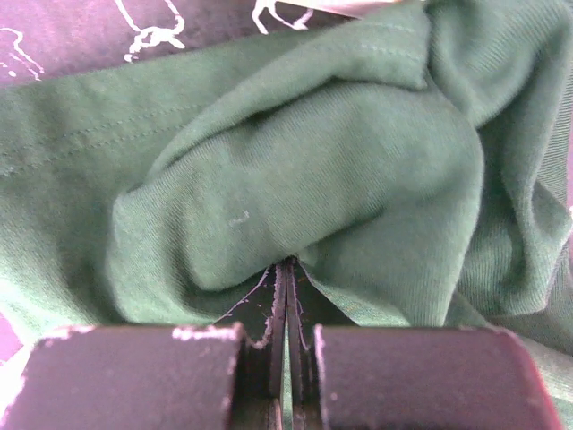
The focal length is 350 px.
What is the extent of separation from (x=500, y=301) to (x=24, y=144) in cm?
19.7

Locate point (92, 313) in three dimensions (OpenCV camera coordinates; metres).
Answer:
(-0.074, 0.036, 0.130)

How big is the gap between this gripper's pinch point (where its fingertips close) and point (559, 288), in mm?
121

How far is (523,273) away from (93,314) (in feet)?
0.548

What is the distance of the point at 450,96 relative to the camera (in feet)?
0.377

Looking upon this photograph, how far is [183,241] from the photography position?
12.0 centimetres

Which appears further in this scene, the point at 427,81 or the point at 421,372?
the point at 427,81

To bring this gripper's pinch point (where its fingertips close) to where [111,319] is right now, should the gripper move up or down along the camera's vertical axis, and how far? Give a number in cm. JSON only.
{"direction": "down", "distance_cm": 1.9}

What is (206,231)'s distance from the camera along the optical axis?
0.120 meters

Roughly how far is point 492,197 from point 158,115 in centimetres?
13.1

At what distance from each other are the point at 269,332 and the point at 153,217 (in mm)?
66

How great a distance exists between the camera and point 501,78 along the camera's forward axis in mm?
110

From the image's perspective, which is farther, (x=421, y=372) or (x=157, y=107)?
(x=157, y=107)

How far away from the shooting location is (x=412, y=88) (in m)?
0.114

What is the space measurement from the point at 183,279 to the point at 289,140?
0.199 ft

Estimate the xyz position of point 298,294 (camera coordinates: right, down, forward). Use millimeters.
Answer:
(2, 22, 101)

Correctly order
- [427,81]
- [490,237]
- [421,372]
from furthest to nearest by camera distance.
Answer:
[490,237] > [427,81] > [421,372]

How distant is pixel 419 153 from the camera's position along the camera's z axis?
119 mm

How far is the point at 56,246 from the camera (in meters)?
0.125

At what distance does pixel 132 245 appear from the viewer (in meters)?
0.124

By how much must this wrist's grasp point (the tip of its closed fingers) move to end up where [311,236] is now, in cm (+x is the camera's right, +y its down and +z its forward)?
(0.9, -1.3, -3.0)

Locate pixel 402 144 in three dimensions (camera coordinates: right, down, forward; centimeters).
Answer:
(3.8, -2.5, 11.9)

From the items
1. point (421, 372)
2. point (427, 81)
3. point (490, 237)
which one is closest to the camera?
point (421, 372)

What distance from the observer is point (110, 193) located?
133mm

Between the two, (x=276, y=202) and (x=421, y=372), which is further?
(x=276, y=202)

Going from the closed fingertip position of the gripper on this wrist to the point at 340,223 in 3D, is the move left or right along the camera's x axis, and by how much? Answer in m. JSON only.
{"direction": "right", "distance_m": 0.019}

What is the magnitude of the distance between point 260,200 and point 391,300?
5.5 centimetres
